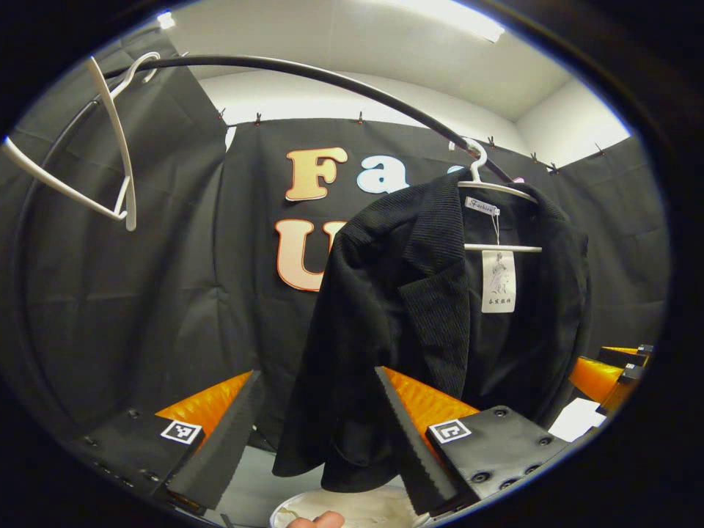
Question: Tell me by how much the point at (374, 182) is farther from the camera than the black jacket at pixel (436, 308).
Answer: That's about 0.660 metres.

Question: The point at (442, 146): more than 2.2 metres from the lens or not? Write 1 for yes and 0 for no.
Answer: 0

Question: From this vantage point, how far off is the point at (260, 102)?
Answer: Approximately 1.036 metres.

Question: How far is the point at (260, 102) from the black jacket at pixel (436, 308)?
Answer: Roughly 1.557 metres.

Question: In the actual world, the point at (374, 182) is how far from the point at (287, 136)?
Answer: Estimated: 0.537 metres.

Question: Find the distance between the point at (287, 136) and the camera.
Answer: It's roughly 0.988 metres from the lens.

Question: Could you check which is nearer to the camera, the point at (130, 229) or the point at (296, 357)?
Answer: Should be the point at (130, 229).

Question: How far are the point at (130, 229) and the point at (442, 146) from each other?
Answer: The distance is about 1.185 metres.

